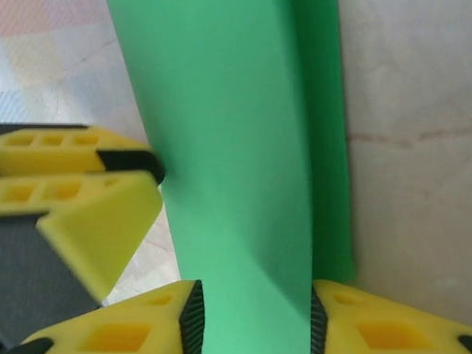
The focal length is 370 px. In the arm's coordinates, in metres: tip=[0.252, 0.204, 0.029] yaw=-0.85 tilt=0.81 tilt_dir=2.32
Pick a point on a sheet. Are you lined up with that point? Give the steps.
Sheet: pixel (223, 103)
Where the gripper would land if lowered vertically: (294, 266)
Error right in the image ~ -0.028 m
Error up in the image ~ 0.041 m
Image right, in the arm's axes = (cos(yaw), sin(yaw)) = (cos(-0.85), sin(-0.85)) = (0.660, -0.751)
Image up, in the arm's axes = (-sin(yaw), cos(yaw)) = (0.751, 0.660)
Move = error right * image right + error up * image up = -0.028 * (0.660, -0.751) + 0.041 * (0.751, 0.660) = (0.012, 0.048) m
Goal = tip + move = (0.252, 0.204) + (0.012, 0.048) = (0.264, 0.252) m
Distance to move = sqrt(0.012**2 + 0.048**2) = 0.049 m
Lined up (within 0.02 m)? 0.049 >= 0.02, so no
